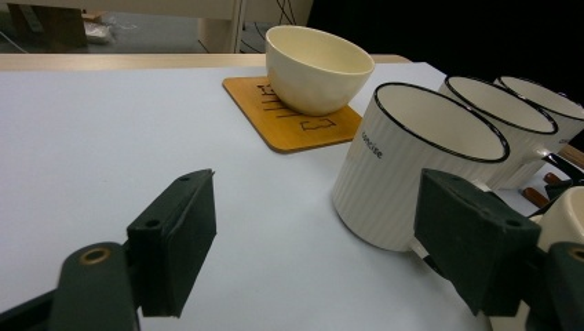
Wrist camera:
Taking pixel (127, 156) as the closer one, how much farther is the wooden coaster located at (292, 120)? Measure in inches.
Roughly 3.5 inches

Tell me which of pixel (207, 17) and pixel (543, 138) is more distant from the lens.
Pixel (207, 17)

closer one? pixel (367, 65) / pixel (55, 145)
Pixel (55, 145)

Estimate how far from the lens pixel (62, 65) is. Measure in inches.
Roughly 13.3 inches

